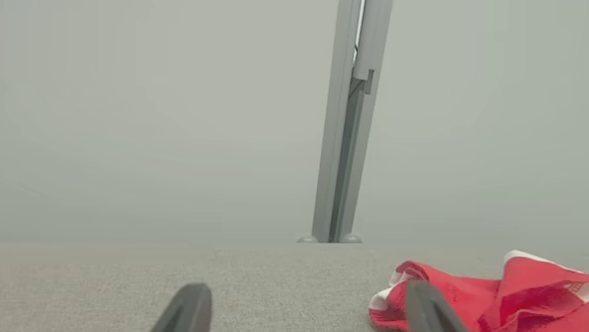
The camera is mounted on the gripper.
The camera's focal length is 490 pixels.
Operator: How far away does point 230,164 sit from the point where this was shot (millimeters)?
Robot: 722 millimeters
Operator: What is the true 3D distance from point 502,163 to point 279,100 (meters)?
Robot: 0.378 meters
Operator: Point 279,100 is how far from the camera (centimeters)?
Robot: 71.0 centimeters
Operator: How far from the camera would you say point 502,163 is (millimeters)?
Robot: 793 millimeters
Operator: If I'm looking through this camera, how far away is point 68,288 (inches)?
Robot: 13.6 inches
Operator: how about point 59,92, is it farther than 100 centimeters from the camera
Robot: no
